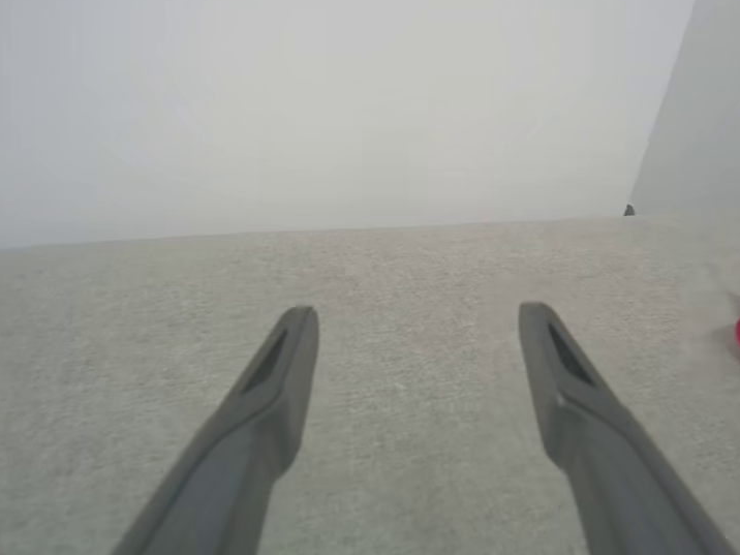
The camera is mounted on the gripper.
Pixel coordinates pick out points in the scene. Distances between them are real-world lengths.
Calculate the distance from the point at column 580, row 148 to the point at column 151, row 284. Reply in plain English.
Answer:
Straight-line distance, the point at column 580, row 148 to the point at column 151, row 284: 50.4 cm.
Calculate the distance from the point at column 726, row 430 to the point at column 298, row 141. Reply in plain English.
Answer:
Straight-line distance, the point at column 726, row 430 to the point at column 298, row 141: 43.1 cm.
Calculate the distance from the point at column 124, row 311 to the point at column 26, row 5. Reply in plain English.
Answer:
Straight-line distance, the point at column 124, row 311 to the point at column 26, row 5: 30.6 cm.
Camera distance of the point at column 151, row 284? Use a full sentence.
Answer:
The z-distance from the camera to the point at column 151, row 284 is 29.6 cm.
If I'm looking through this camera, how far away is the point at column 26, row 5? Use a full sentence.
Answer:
The range from the camera to the point at column 26, row 5 is 40.4 cm.
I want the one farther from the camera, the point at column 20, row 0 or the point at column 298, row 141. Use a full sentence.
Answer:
As for the point at column 20, row 0 and the point at column 298, row 141, the farther away is the point at column 298, row 141.
